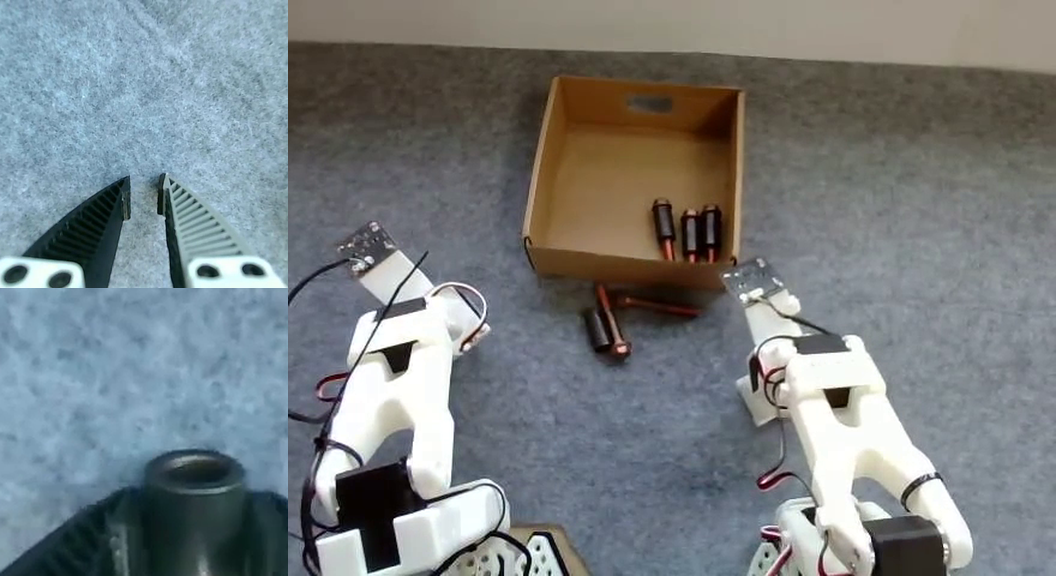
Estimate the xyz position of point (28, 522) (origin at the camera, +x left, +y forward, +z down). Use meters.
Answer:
(0.021, 0.122, 0.016)

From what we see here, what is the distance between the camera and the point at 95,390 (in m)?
0.111

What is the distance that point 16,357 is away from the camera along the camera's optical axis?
0.360 ft

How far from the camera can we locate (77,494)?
11.9cm

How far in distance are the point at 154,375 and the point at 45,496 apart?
0.101ft

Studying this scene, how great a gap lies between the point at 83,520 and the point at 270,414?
37mm

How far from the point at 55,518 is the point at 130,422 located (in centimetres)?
2.4

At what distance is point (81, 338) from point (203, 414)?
0.024 metres

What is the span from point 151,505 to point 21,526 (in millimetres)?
28

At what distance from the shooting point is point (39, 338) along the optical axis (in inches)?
4.26

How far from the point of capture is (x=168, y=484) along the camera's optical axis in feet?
0.346

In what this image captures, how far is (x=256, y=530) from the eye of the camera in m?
0.107

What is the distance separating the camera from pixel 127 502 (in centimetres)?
11.3

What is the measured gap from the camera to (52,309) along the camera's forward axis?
106 mm

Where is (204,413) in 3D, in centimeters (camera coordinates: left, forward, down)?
(-1.1, 11.0, -0.3)

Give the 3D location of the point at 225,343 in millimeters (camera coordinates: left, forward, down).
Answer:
(-14, 105, -15)

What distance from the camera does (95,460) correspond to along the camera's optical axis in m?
0.116

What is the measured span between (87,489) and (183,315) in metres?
0.037
